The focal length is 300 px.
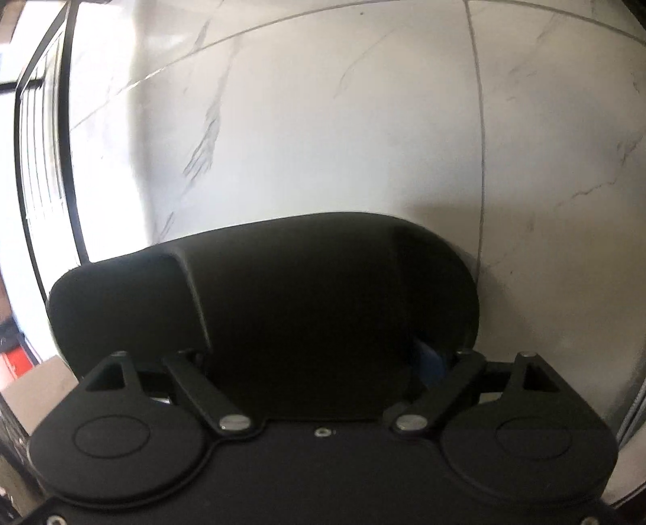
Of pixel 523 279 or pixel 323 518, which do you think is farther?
pixel 523 279

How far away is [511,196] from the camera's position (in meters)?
0.12

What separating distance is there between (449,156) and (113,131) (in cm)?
27.9

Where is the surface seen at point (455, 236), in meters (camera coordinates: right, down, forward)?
(0.065, -0.016, 0.139)

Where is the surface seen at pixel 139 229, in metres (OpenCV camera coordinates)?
(-0.168, -0.034, 0.231)

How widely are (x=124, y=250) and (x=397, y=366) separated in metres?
0.27

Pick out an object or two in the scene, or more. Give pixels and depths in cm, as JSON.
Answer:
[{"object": "floor", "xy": [323, 121], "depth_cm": 14.3}]

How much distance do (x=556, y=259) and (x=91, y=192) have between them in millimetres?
409

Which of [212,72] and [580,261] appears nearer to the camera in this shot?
[580,261]

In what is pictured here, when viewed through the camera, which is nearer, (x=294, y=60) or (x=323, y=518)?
(x=323, y=518)

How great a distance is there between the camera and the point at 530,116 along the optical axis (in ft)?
0.34

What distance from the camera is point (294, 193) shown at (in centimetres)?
16.5

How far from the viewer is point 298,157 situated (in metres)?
0.16

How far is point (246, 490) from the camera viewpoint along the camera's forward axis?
0.120 feet

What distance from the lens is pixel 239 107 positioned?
0.516ft

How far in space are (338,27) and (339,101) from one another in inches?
1.74

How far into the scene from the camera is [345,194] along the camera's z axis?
0.502 ft

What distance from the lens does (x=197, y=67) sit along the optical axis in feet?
0.51
